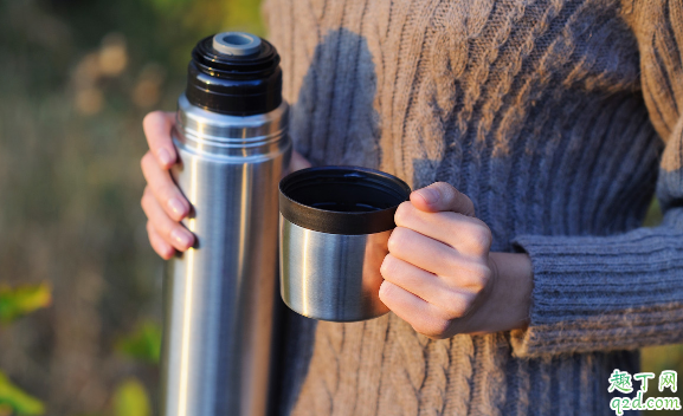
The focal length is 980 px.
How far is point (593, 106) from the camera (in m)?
0.651
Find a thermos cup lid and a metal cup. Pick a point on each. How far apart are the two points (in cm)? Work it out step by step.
Thermos cup lid: at (342, 200), depth ≈ 58.0 cm
Metal cup: at (336, 240), depth ≈ 52.8 cm
Difference in the image plane ≈ 2.2 cm
Depth difference = 58.0 - 52.8 = 5.2 cm
Total distance = √(difference in the image plane² + depth difference²) = √(2.2² + 5.2²) = 5.6 cm
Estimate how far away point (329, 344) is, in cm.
68.3
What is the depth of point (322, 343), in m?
0.689
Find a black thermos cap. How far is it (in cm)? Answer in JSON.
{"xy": [234, 75], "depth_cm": 57.2}
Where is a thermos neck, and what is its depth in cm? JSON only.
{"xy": [231, 131], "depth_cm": 57.7}
